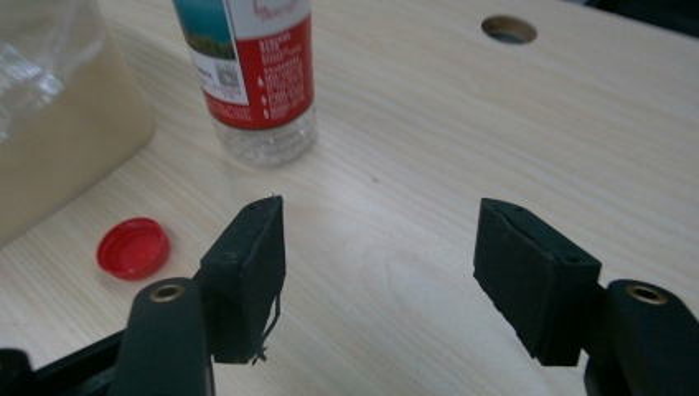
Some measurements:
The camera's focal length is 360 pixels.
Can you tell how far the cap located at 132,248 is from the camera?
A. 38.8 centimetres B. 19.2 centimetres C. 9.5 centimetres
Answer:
B.
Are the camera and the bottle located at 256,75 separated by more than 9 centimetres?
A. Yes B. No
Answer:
A.
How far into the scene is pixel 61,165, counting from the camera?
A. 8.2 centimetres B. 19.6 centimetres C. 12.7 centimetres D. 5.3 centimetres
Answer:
B.
